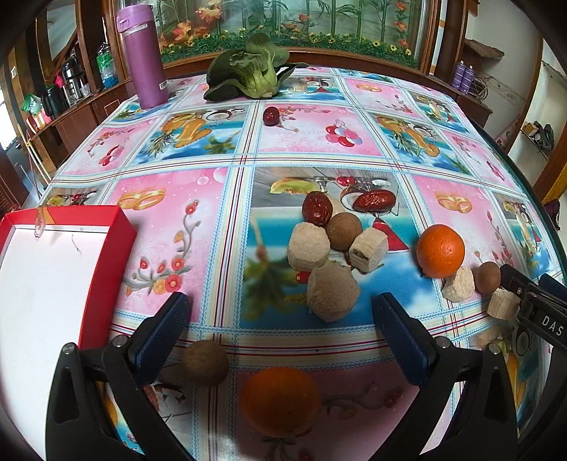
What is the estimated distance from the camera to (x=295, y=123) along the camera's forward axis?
22.5 centimetres

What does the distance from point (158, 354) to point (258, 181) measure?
0.444ft

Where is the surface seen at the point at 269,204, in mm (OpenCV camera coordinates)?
(-8, -21, 152)

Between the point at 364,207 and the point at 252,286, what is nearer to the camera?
the point at 252,286

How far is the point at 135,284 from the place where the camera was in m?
0.12

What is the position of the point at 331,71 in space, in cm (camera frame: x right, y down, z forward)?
(10.6, -34.0, 35.4)

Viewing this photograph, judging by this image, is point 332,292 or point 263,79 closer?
point 332,292

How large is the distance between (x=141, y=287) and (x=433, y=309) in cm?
18.4

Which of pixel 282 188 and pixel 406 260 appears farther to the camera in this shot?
pixel 282 188

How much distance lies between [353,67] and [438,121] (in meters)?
0.90

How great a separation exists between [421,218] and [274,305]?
12.9 cm

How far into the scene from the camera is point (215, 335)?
101 millimetres

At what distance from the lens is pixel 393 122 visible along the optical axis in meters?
0.25

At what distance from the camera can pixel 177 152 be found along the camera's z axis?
194 mm

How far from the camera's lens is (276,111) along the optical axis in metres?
0.22

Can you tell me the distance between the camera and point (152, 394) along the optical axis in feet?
0.25

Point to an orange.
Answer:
[280,401]

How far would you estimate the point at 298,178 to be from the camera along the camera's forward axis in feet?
0.55
